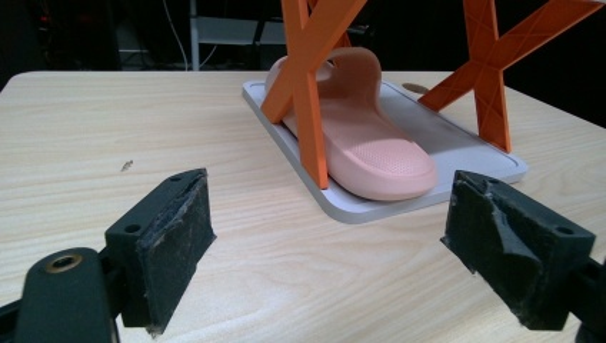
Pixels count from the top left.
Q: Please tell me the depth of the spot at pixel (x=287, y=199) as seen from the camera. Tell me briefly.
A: I'd say 24.6 cm.
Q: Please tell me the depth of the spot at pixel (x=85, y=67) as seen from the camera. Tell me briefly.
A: I'd say 162.8 cm.
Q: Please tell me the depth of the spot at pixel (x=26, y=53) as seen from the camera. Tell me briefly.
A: I'd say 128.5 cm.
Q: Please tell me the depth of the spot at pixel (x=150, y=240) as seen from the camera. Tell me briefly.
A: I'd say 6.3 cm.
